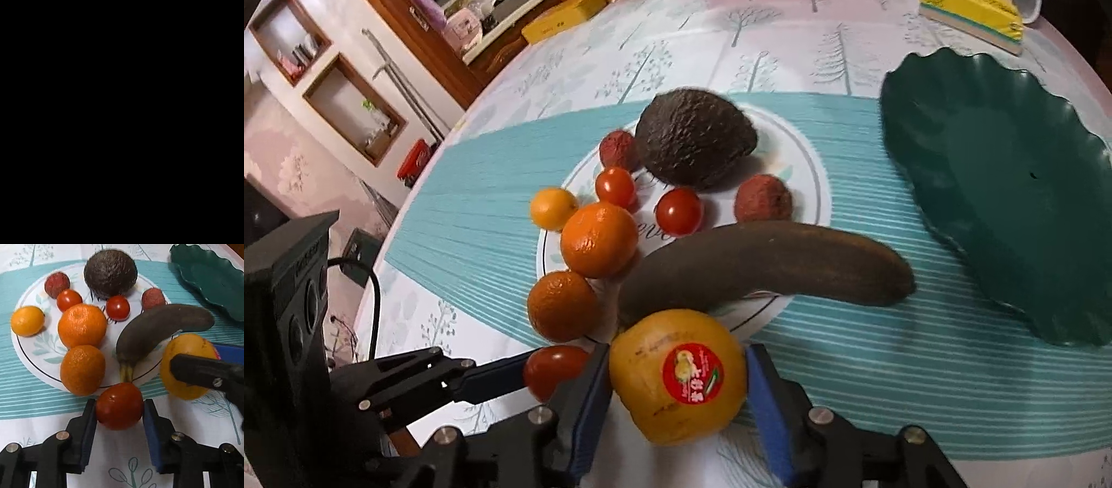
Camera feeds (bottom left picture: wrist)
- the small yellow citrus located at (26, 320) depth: 143 millimetres
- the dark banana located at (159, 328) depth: 156 millimetres
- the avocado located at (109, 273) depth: 160 millimetres
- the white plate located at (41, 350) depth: 158 millimetres
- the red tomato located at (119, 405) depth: 105 millimetres
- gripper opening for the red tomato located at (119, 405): 32 millimetres
